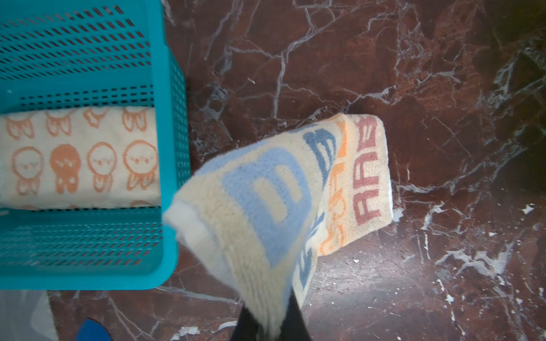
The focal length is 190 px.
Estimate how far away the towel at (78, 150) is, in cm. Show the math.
Actual size ≈ 12.5 cm
Edges: (78, 108), (80, 207)
Apparent size = sqrt((80 - 78)^2 + (207 - 108)^2) = 99 px
Distance = focal length * actual size / apparent size = 190 * 12.5 / 99 = 24.0 cm
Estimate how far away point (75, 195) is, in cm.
25.3
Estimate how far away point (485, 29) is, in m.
0.24
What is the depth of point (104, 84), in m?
0.28
